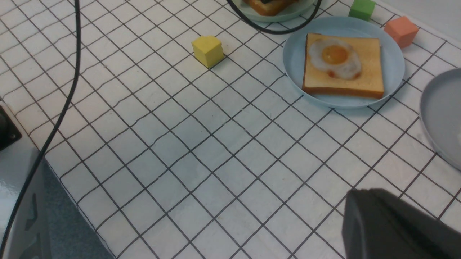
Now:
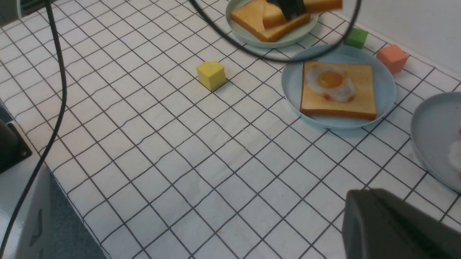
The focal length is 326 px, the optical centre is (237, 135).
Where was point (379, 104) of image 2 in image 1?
[387, 81]
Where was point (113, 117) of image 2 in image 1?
[105, 97]
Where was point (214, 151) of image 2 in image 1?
[212, 132]
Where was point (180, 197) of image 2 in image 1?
[177, 181]
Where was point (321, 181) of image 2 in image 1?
[324, 164]
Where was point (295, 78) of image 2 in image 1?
[297, 53]
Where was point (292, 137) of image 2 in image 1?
[294, 117]
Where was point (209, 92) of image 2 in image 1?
[206, 69]
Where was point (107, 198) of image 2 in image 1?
[101, 183]
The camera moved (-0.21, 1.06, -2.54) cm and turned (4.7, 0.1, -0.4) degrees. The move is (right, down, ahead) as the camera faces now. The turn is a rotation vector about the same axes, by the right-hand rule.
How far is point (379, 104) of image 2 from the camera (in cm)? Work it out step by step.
In image 1: (387, 81)
Lens distortion: small
With the camera's turn undone = (387, 81) rotated by (-4.7, -0.1, 0.4) degrees = (385, 109)
Parallax in x = 385 − 379 = 6 px, too small to triangulate
Depth ≈ 53.5 cm
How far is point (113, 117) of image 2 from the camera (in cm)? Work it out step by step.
In image 1: (105, 97)
Lens distortion: small
With the camera's turn undone = (105, 97) rotated by (-4.7, -0.1, 0.4) degrees = (105, 123)
Parallax in x = 105 − 113 = -8 px, too small to triangulate
Depth ≈ 55.3 cm
